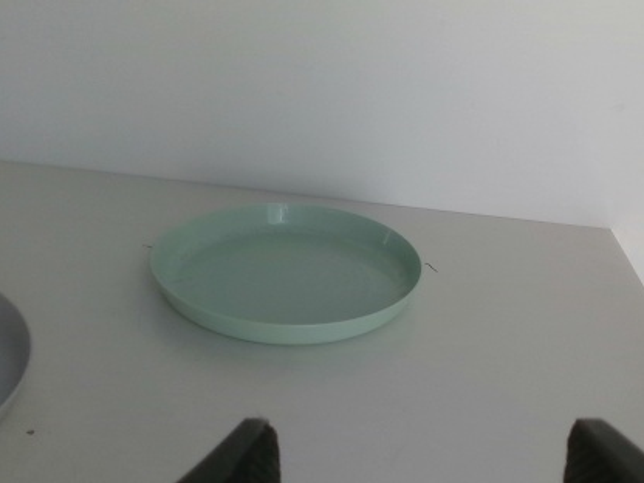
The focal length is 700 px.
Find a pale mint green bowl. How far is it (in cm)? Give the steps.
Pixel: (285, 273)
Endpoints: (150, 264), (417, 282)
Apparent size = √((417 − 150)² + (282 − 264)²) = 268 px
Real size ≈ 17.9 cm
Depth = focal length × real size ÷ apparent size = 700 × 17.9 ÷ 268 = 46.8 cm
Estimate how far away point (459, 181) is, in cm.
63.6
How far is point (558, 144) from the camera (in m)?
0.61
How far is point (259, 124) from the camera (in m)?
0.62
